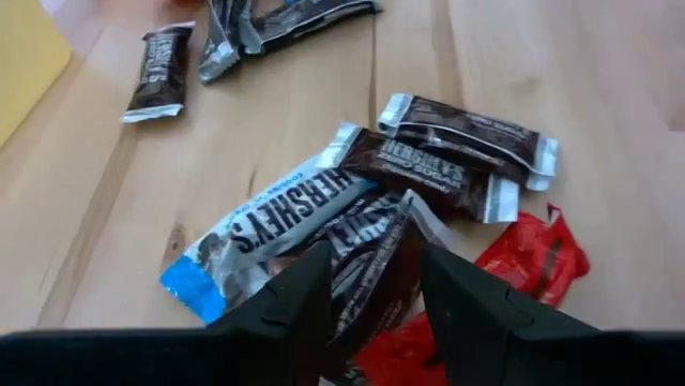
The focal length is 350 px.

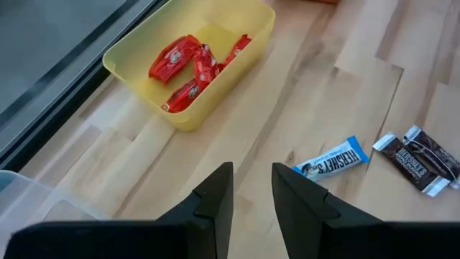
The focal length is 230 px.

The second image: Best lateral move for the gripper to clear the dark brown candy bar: left.
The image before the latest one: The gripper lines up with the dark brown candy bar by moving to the right.
